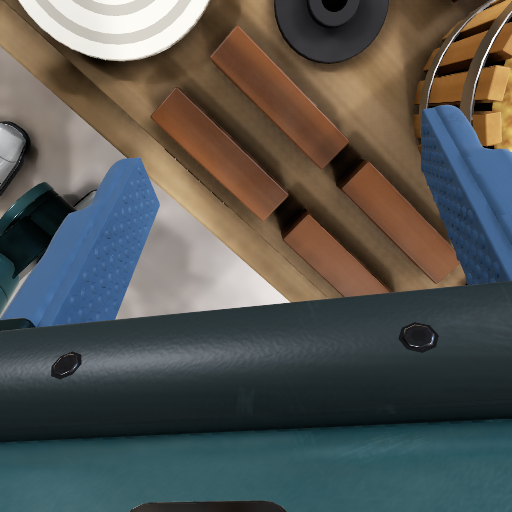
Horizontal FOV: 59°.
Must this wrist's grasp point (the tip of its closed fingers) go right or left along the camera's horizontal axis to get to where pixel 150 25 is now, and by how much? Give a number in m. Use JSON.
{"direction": "left", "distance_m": 0.072}

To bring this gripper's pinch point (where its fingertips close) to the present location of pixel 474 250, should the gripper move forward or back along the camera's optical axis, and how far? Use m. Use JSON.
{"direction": "back", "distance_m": 0.052}

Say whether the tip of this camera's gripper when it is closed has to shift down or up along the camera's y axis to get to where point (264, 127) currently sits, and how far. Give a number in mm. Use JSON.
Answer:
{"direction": "up", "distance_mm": 57}

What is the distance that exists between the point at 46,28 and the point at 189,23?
8.8 centimetres

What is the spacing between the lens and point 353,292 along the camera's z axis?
1.071ft

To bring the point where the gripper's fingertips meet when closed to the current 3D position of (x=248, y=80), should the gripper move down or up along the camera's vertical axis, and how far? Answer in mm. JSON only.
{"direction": "up", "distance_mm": 78}

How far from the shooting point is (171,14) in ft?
0.913

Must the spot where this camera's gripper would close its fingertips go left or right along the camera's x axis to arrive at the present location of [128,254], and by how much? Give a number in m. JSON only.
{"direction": "left", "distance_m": 0.045}

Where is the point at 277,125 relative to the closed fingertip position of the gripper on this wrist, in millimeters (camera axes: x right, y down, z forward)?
(6, -53, 143)

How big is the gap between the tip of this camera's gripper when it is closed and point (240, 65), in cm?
15.9

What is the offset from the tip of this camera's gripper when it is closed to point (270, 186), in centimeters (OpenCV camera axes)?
(0.2, -1.5, 15.4)

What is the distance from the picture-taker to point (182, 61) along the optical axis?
30.0 cm

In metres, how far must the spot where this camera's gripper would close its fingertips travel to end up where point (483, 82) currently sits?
0.135

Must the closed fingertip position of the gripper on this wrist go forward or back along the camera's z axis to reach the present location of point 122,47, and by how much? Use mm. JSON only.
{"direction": "forward", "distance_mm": 134}

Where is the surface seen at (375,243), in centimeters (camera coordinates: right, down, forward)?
(8.9, -0.9, 33.9)

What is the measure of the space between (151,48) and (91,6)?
0.137ft

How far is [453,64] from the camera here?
260mm

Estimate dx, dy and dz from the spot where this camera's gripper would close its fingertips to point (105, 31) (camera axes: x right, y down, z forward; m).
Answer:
(-0.100, -0.107, 0.131)

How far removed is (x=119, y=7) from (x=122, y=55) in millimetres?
27

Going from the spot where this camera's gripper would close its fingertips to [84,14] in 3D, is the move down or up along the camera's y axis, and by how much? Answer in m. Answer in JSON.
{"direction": "up", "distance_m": 0.116}
